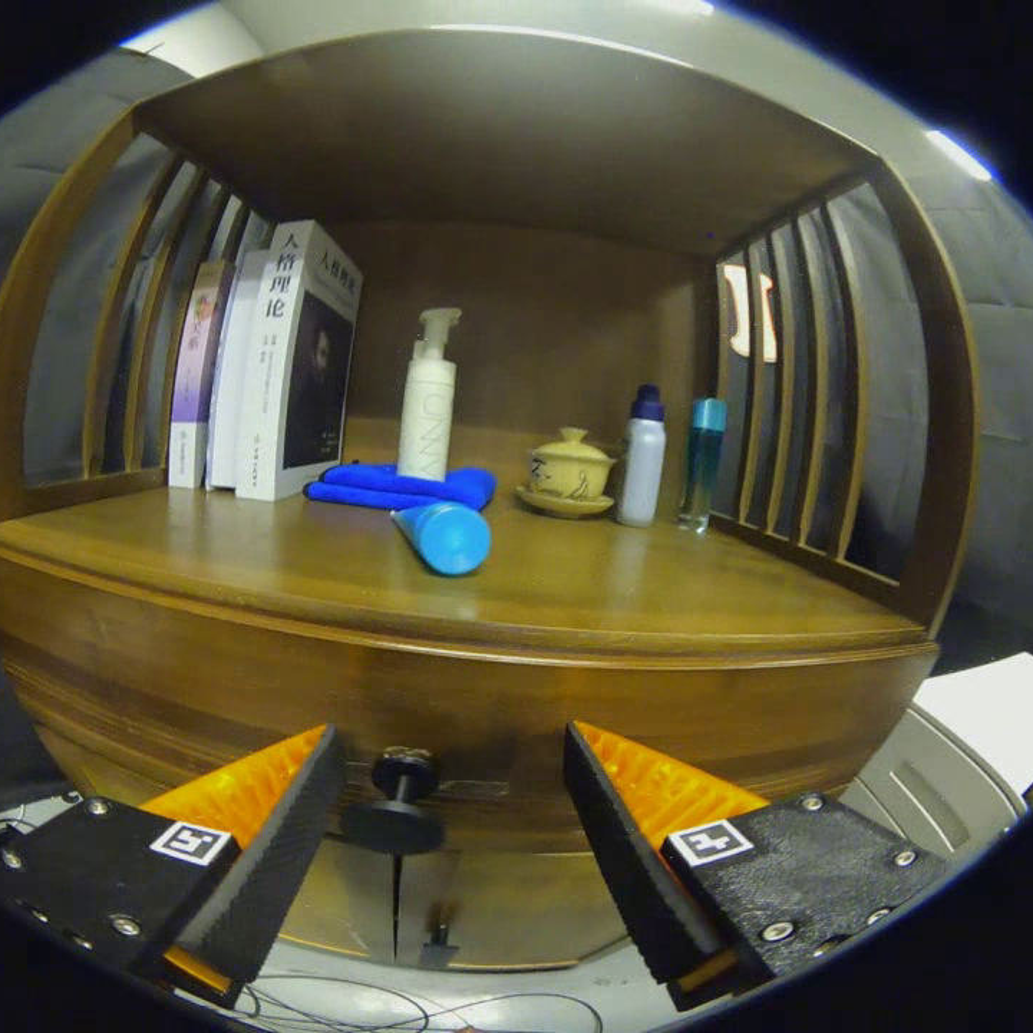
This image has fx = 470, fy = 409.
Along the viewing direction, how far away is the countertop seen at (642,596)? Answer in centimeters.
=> Estimated at 19.3 cm.
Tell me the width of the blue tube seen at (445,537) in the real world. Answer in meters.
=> About 0.035 m, judging by the image.
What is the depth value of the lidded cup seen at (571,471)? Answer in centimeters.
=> Estimated at 36.7 cm.
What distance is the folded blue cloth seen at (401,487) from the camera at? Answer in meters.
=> About 0.354 m from the camera.
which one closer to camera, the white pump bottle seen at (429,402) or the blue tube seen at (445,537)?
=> Should be the blue tube.
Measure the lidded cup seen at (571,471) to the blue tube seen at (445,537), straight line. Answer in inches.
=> Best guess: 7.9 in.
